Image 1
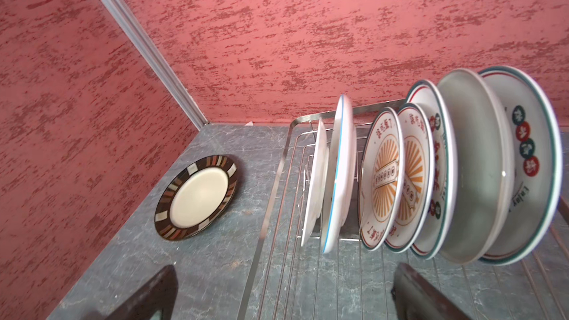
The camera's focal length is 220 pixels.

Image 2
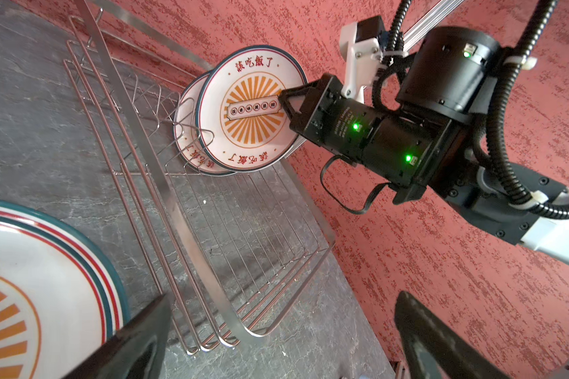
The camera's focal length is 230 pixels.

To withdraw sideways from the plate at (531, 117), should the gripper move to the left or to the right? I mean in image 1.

left

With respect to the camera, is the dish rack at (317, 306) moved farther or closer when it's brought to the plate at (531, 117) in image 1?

closer

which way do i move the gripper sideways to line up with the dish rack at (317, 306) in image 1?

right

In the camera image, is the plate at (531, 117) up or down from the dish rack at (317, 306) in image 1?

up

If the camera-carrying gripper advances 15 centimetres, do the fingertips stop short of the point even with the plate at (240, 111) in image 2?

yes

